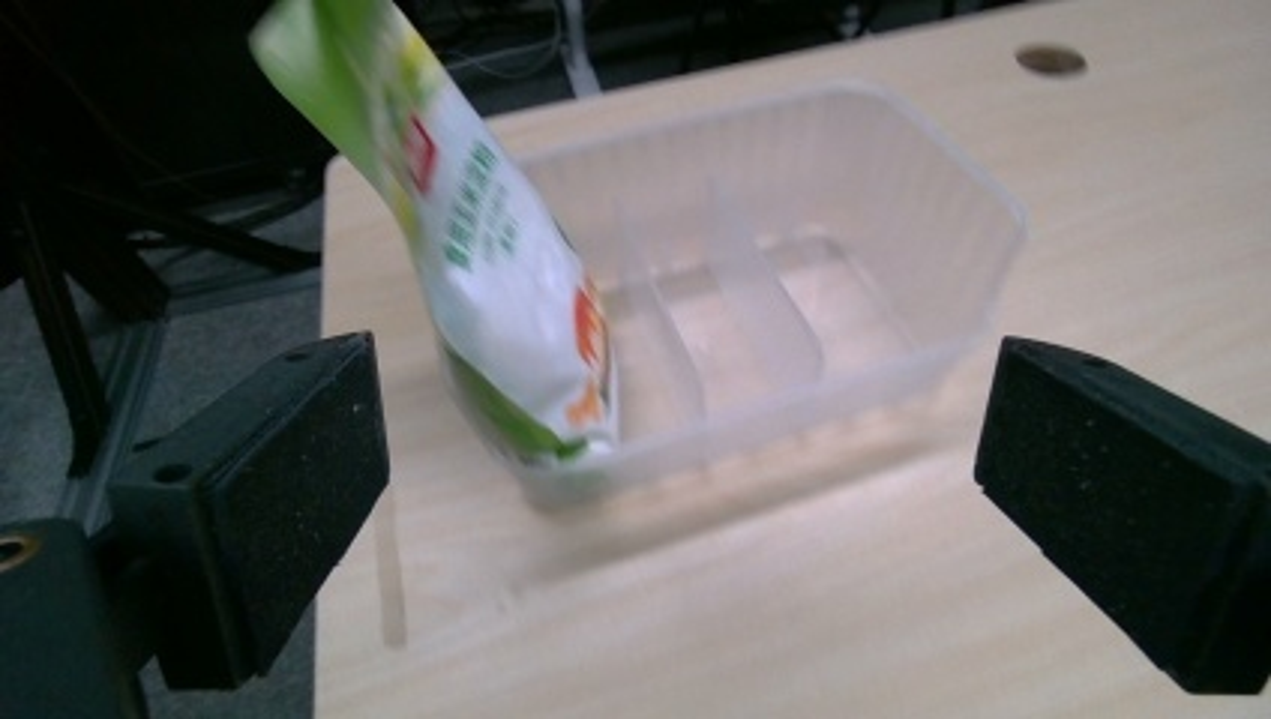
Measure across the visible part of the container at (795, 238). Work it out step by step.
Actual span ≈ 15.8 cm
Edge pixels: (709, 116), (788, 433)
Span in pixels = √((788 - 709)² + (433 - 116)²) = 327 px
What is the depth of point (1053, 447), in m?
0.082
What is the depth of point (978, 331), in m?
0.279
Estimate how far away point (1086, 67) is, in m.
0.481
